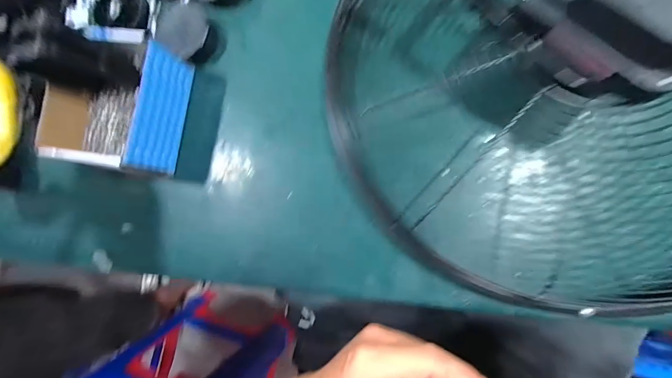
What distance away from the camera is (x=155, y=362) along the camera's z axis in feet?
3.01

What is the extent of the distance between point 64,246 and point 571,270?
22.40 inches

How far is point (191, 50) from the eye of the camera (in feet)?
1.15

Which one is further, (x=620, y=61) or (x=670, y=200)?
(x=670, y=200)

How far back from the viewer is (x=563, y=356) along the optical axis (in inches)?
15.11

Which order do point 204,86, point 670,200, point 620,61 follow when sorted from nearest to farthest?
point 620,61 < point 670,200 < point 204,86

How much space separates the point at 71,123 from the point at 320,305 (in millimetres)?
373

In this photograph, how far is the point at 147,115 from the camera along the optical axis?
1.030 ft

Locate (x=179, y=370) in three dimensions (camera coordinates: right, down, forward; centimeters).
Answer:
(-54.6, 63.4, 108.8)

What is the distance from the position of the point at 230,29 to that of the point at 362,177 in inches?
9.24

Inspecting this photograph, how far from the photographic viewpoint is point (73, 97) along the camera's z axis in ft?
1.07

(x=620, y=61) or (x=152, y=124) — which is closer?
(x=620, y=61)

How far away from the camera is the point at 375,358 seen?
0.21 metres

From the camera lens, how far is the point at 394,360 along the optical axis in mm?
211

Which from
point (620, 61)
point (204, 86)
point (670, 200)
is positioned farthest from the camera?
point (204, 86)

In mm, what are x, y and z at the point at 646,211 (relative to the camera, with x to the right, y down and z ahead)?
(282, 20, 278)

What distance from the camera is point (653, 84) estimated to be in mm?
194

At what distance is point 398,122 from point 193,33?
25.7 cm

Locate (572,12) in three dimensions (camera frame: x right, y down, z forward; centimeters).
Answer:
(15.7, -11.7, 20.2)

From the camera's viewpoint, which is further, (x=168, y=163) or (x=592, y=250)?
(x=168, y=163)

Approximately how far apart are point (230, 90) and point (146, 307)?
61.5 centimetres

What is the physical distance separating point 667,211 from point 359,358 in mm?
303

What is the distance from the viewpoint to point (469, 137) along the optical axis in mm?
305
